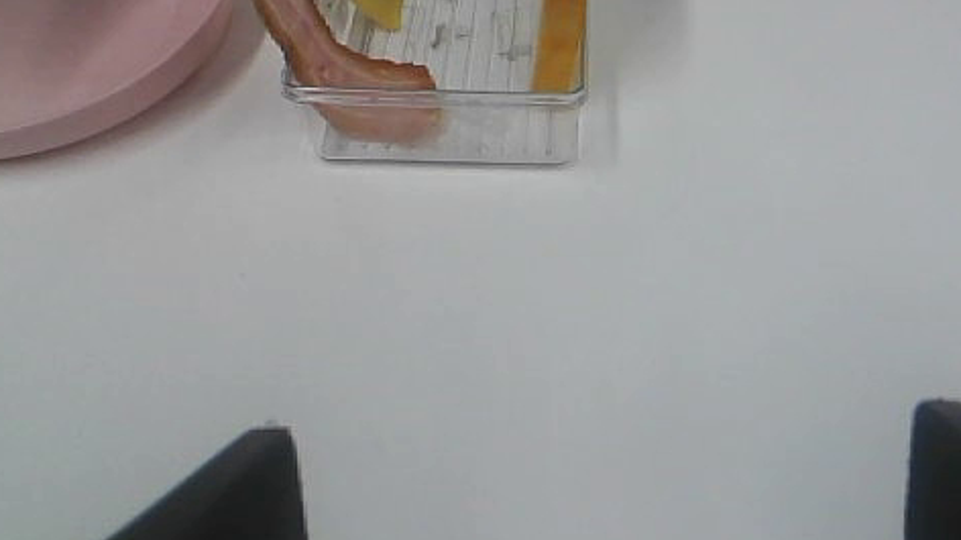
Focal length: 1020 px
Gripper needs to go left or right to reach the bacon strip?
Answer: Left, as far as I can tell.
How far does the TCP still need to travel forward to reach the level of the bacon strip (cm)?
Answer: 34.6 cm along the approach axis.
